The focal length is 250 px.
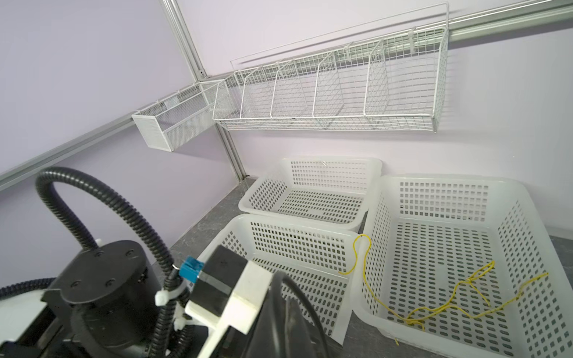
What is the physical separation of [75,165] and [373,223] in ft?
2.470

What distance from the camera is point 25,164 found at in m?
0.548

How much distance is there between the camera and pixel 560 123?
0.440 m

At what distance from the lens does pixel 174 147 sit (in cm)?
68.7

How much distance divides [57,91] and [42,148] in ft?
0.446

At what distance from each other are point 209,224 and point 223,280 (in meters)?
0.741

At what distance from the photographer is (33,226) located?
22.91 inches

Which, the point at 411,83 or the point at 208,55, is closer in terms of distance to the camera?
the point at 411,83

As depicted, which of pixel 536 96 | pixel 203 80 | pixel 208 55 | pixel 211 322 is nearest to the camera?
pixel 211 322

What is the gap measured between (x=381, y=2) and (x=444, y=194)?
0.396m

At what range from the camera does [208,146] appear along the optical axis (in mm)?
956

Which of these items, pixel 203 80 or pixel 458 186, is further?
pixel 203 80

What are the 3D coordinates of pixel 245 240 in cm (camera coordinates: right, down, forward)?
(-11.0, 15.3, 65.6)

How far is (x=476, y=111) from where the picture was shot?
0.499 metres

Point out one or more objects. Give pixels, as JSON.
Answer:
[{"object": "yellow cable", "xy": [452, 303]}]

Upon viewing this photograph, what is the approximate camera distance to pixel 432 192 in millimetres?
570

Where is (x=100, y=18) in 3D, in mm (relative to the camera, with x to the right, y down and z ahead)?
(-504, -409, 646)

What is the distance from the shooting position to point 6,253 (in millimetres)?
551
